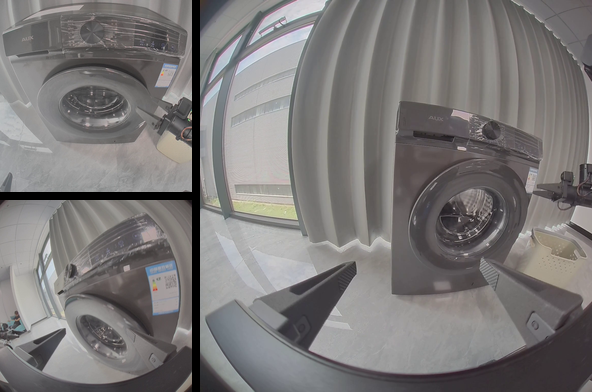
### Estimate the distance from the camera to the point at 470,277. [m]
0.539 m

### Determine whether the point at 466,174 is positioned farther from the camera than the point at 345,177.
nope

### From this vantage point, how far off is the point at 378,180? [m]
0.854 m

### Which one is farther, camera-wise: the point at 432,191 or the point at 370,153?
the point at 370,153

### If you stretched a string from the point at 470,277 straight to the point at 345,177, how long would it be? [m]
0.910 m

